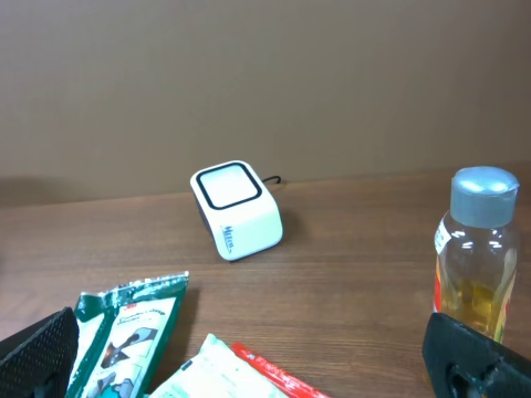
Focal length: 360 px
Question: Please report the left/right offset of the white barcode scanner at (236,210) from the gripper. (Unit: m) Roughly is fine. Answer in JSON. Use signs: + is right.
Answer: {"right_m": -0.02}

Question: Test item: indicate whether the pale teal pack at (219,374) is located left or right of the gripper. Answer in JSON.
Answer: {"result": "left"}

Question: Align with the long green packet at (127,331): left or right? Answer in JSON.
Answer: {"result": "left"}

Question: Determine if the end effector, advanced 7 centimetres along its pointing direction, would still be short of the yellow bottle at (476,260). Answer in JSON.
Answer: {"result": true}

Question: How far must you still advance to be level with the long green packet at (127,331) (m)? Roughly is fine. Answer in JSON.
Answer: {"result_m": 0.18}

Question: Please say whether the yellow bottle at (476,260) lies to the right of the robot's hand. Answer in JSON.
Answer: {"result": true}

